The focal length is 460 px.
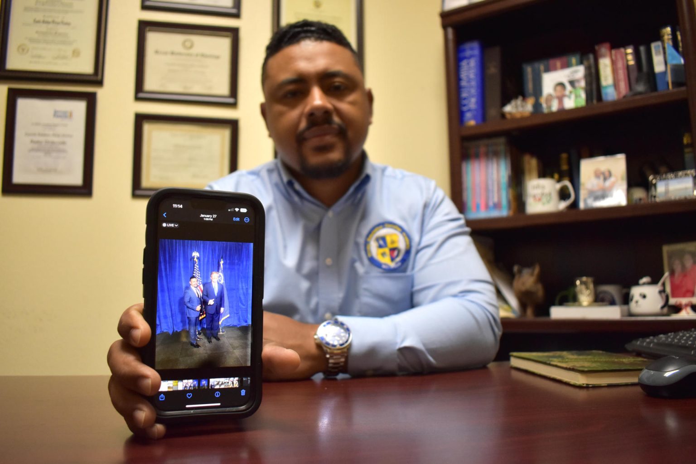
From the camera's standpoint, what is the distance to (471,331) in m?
0.84

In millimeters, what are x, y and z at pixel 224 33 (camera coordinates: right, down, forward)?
(-428, -691, 1602)

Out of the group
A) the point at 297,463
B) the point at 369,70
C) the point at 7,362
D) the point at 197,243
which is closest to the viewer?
the point at 297,463

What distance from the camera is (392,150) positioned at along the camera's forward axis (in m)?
1.70

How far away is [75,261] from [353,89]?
102 centimetres

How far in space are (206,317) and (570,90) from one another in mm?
1456

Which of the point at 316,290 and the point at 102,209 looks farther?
the point at 102,209

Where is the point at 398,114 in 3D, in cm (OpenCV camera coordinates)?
(19, -44, 172)

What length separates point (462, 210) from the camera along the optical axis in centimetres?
155

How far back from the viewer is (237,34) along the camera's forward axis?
5.27 feet

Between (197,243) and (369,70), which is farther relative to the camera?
(369,70)

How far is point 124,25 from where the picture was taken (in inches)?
61.1

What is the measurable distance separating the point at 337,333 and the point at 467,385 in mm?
224

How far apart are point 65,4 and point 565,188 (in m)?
1.75

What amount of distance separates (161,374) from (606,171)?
1.42 m

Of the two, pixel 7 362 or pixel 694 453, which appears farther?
pixel 7 362

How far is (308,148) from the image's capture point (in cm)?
116

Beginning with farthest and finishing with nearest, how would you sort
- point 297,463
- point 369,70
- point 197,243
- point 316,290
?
point 369,70 > point 316,290 > point 197,243 > point 297,463

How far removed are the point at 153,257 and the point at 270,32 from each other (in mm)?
1441

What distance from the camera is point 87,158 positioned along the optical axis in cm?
148

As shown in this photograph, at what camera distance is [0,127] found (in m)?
1.46

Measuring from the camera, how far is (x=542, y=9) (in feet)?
4.92

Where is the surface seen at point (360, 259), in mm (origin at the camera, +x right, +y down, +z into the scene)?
(31, 68, 1146)
